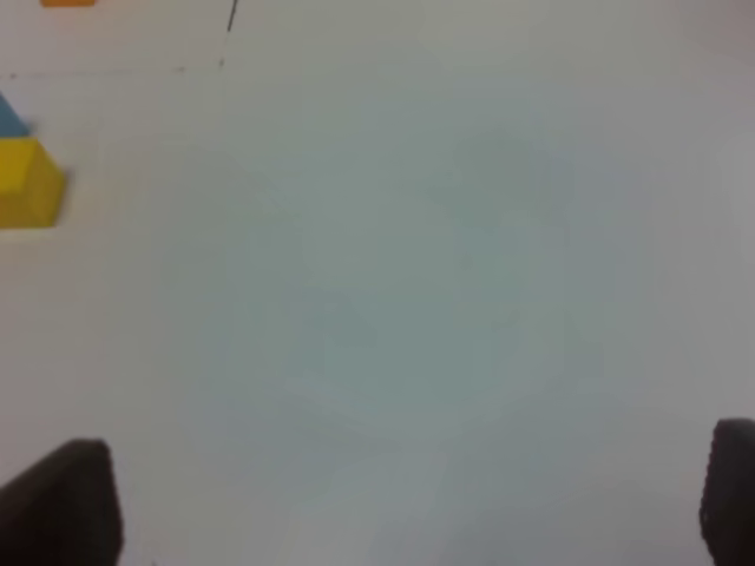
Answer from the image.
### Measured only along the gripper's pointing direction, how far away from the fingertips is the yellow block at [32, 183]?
The yellow block at [32, 183]: 0.281 m.

